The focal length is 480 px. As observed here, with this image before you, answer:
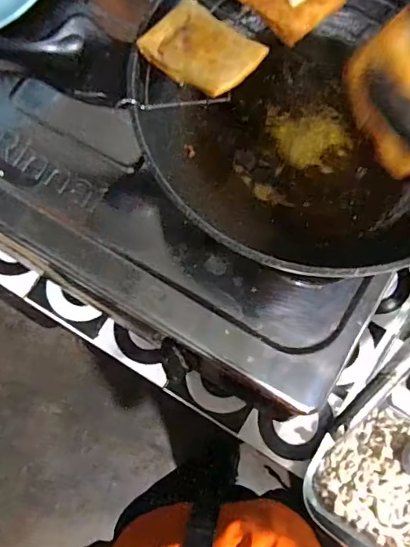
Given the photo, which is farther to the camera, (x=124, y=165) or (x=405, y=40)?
(x=124, y=165)

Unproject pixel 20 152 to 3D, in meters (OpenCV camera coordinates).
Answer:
(-0.185, -0.121, 0.482)

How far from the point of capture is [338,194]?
442mm

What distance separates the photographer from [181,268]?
456mm

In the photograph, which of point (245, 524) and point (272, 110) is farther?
point (272, 110)

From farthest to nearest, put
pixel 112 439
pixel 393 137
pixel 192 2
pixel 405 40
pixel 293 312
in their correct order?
pixel 112 439 → pixel 293 312 → pixel 192 2 → pixel 393 137 → pixel 405 40

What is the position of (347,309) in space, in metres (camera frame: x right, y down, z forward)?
(0.134, 0.034, 0.448)

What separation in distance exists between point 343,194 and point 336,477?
290 mm

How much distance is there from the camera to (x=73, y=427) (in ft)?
4.105

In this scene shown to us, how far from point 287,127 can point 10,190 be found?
0.274 m

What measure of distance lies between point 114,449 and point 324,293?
963mm

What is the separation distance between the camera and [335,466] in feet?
1.616

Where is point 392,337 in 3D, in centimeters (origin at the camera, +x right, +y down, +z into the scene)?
(21.2, 7.2, 53.8)

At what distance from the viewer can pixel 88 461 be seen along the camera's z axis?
48.32 inches

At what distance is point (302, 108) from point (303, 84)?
0.024 m

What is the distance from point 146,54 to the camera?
1.221ft

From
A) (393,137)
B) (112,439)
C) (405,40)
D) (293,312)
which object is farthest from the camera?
(112,439)

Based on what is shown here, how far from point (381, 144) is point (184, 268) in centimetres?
20.2

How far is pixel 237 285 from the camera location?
455mm

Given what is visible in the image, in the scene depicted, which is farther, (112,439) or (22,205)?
(112,439)

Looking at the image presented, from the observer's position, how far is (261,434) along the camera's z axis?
1.744 ft

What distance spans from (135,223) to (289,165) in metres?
0.157

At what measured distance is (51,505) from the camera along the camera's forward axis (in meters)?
1.206
